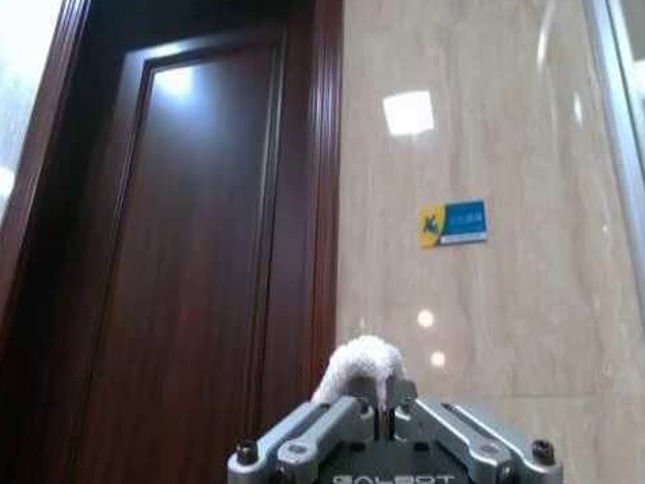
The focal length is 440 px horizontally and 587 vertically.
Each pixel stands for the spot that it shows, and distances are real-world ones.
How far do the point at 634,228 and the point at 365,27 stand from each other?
62.1 centimetres

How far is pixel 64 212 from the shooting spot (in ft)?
3.74

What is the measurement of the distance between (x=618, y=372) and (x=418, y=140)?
1.506 feet

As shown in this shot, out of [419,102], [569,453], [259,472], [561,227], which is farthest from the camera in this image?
[419,102]

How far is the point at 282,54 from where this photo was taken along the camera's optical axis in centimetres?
115.7

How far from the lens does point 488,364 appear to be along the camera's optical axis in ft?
2.26

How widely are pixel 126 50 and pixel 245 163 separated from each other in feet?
1.77

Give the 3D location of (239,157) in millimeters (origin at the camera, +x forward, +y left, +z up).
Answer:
(1095, 205, 155)

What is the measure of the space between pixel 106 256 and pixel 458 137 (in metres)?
0.86

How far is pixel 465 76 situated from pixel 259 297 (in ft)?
1.82

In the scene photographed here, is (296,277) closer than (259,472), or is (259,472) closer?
(259,472)

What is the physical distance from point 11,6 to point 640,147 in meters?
1.68

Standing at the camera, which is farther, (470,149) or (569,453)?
(470,149)

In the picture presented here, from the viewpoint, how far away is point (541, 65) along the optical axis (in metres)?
0.83

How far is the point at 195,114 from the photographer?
3.871ft

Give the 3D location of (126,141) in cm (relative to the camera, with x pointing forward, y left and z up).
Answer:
(121.6, 52.7, 20.3)

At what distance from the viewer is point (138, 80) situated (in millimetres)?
1277

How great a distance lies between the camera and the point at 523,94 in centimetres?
81.9

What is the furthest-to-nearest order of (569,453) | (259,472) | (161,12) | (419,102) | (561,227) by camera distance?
(161,12) → (419,102) → (561,227) → (569,453) → (259,472)

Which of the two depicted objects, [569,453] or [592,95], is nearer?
[569,453]

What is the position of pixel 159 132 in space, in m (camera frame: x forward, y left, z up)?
(1.197, 0.434, 0.219)

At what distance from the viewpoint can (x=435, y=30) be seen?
92.3 centimetres

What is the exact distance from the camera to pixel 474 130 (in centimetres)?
82.6
